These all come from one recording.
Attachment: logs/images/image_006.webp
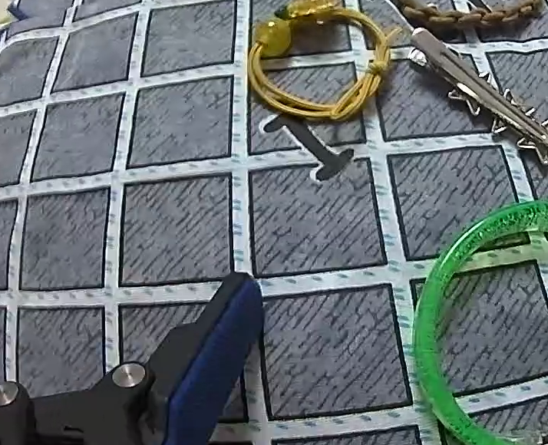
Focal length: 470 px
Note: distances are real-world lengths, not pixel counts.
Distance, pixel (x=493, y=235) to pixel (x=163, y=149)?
10.7 cm.
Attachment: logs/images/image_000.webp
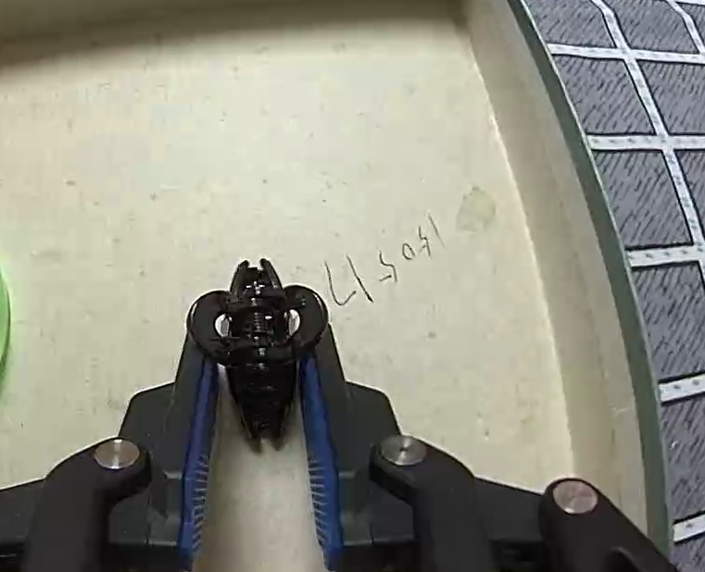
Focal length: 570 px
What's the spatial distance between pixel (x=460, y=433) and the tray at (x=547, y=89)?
8.7 cm.
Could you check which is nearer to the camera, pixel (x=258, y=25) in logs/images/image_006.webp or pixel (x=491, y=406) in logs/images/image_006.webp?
Pixel (x=491, y=406) in logs/images/image_006.webp.
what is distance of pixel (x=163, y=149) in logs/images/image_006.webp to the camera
15.5 cm.
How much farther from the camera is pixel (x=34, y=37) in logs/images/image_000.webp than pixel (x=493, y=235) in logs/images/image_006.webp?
4.3 cm.
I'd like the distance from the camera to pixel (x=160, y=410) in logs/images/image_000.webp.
8.7 cm.
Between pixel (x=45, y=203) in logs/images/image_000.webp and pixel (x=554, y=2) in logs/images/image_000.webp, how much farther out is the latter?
4.4 cm.
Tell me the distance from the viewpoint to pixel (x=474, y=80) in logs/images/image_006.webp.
13.8 cm.
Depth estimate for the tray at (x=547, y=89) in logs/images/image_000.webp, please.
13.4 cm.
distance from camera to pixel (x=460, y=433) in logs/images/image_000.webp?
13.2 cm.
